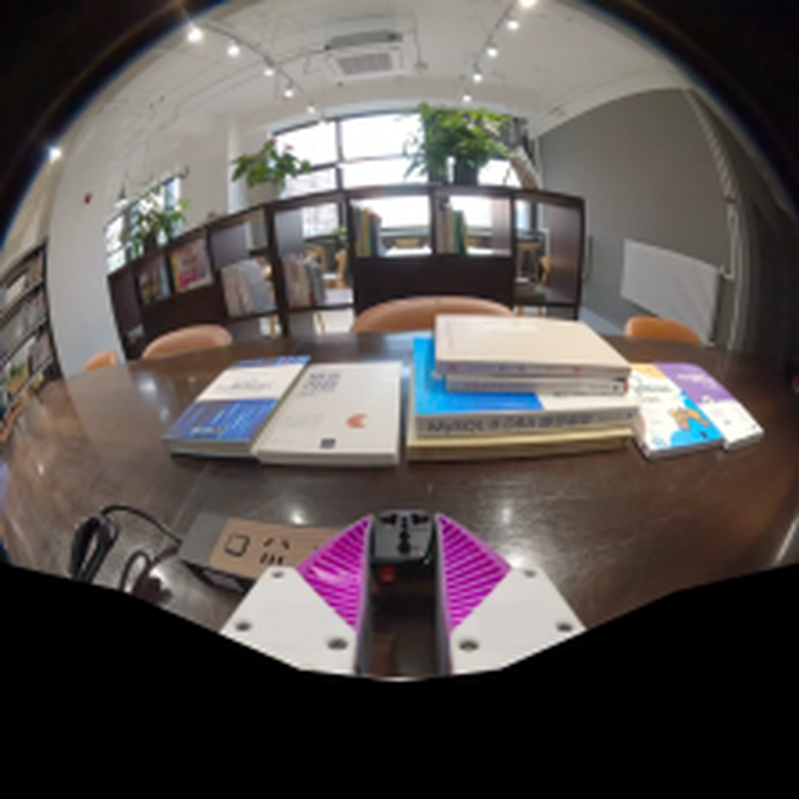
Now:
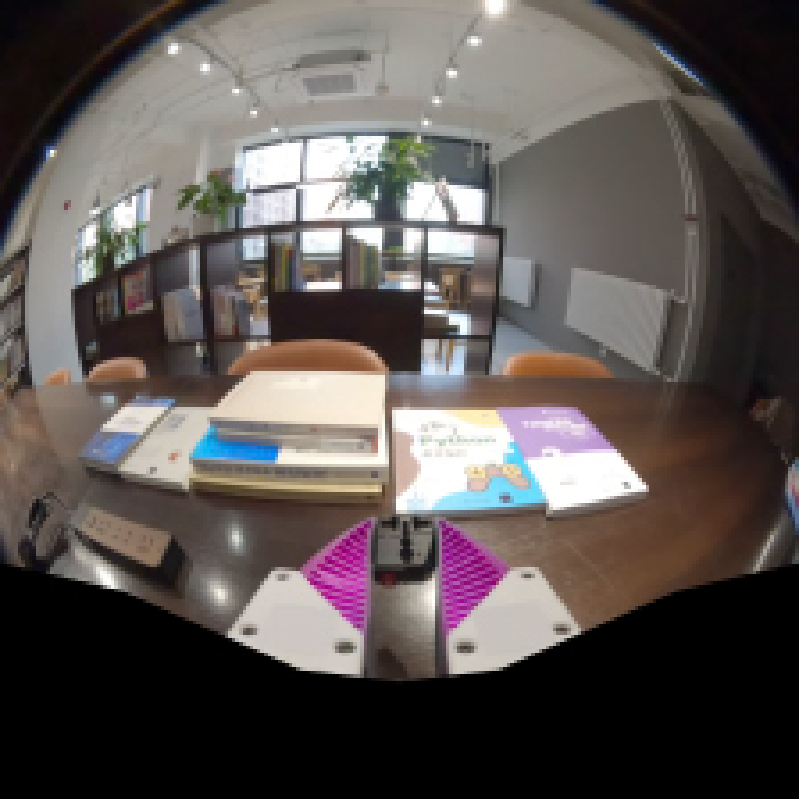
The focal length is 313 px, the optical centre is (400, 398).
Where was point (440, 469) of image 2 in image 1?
[653, 412]
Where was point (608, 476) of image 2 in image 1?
[744, 419]
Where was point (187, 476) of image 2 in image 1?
[397, 443]
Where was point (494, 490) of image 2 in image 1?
[694, 428]
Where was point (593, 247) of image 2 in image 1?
[643, 221]
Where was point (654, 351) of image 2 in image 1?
[708, 324]
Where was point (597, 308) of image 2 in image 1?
[652, 281]
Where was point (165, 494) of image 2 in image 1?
[355, 474]
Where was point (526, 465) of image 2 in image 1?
[700, 409]
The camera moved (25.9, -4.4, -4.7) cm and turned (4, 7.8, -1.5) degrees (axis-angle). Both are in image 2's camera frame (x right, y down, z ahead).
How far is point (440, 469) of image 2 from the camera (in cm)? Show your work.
Same point in image 1: (653, 412)
Lens distortion: too large to triangulate
Depth by eye ≈ 42.4 cm
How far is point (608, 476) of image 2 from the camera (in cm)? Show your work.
Same point in image 1: (744, 419)
Lens distortion: too large to triangulate
Depth by eye ≈ 39.2 cm
